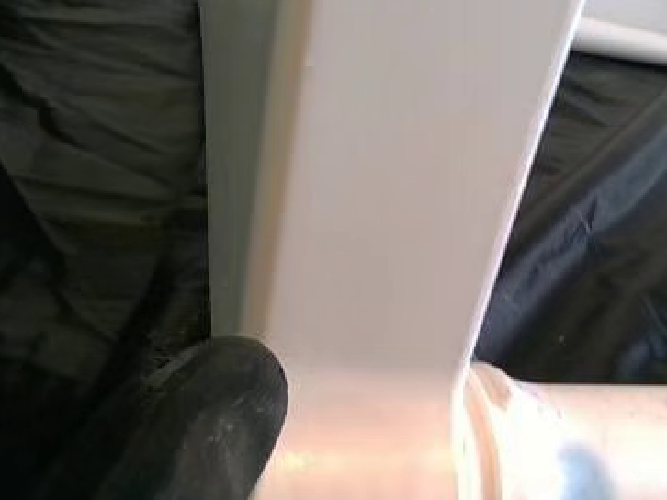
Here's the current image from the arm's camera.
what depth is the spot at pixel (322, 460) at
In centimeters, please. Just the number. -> 12.1
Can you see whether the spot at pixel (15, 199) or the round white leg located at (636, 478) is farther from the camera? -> spot at pixel (15, 199)
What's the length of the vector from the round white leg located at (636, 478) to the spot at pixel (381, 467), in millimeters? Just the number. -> 57
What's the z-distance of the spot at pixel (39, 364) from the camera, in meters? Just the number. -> 0.217
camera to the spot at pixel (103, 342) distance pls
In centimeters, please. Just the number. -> 22.9
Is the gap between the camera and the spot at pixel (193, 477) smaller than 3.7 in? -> yes
